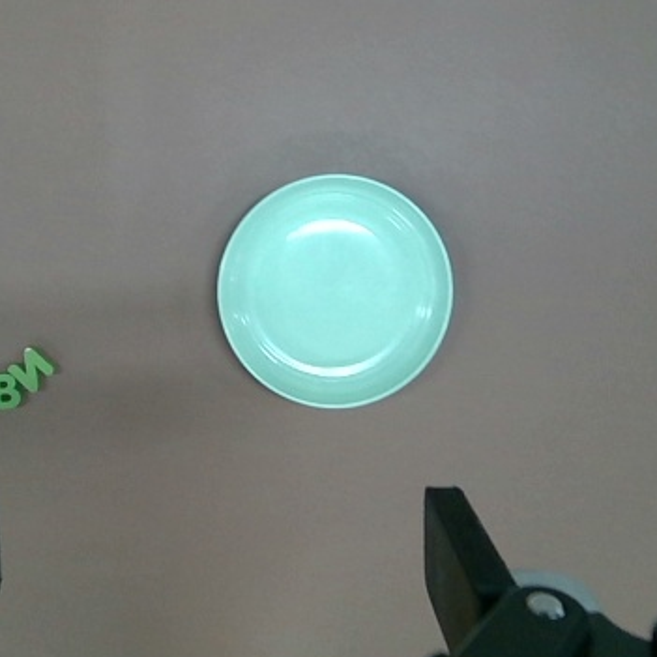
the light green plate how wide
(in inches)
7.8 in
